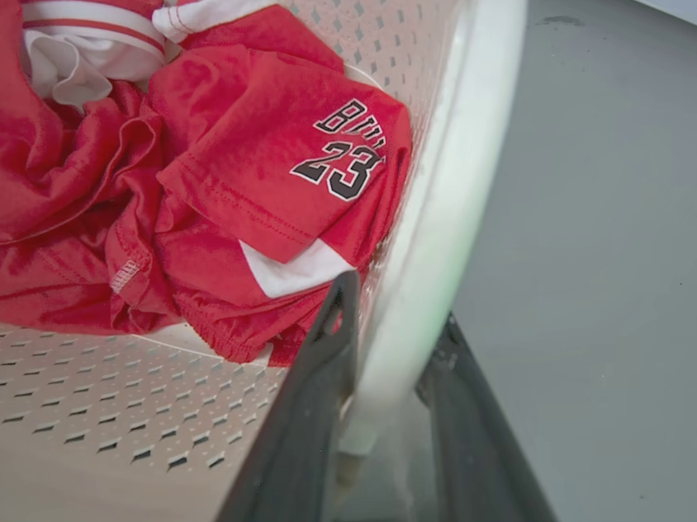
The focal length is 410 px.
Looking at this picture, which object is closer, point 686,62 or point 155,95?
point 155,95

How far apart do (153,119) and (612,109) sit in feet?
1.380

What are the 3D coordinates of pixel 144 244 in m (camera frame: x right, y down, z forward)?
(-0.105, -0.009, 0.217)

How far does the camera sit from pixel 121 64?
25.2 centimetres

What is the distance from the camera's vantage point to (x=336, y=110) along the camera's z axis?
0.725ft

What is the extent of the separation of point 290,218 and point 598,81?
38.4 cm

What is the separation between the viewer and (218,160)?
216 millimetres

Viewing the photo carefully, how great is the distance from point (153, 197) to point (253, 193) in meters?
0.059

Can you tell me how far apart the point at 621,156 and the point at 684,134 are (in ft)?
0.227

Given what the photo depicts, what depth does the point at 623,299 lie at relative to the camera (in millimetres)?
376

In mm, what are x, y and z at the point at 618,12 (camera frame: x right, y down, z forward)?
(282, -262, 399)

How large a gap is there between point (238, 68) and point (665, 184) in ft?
1.356

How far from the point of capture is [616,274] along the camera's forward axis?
1.253 ft

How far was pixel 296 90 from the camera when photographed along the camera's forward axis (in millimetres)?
223

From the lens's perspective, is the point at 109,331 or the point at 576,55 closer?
the point at 109,331

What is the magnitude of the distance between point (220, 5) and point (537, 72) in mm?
320

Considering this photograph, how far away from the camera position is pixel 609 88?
39.8 centimetres

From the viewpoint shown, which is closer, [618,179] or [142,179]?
[142,179]

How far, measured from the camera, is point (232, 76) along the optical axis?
237 millimetres

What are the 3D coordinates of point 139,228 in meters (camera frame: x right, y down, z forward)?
(-0.108, -0.017, 0.219)

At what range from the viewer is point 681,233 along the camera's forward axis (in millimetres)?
381
